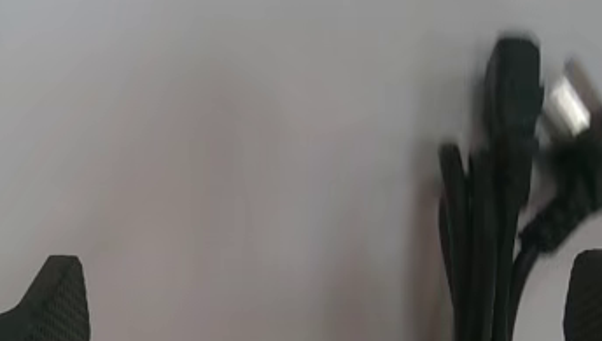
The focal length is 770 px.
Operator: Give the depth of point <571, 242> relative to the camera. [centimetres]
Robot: I'd say 27.0 cm.
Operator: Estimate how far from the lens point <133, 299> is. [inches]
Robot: Its depth is about 8.4 in.
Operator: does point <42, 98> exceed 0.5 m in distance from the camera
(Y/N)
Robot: N
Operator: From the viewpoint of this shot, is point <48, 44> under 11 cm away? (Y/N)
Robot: N
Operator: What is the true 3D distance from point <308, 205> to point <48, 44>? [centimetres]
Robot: Roughly 9.1 cm in a straight line.
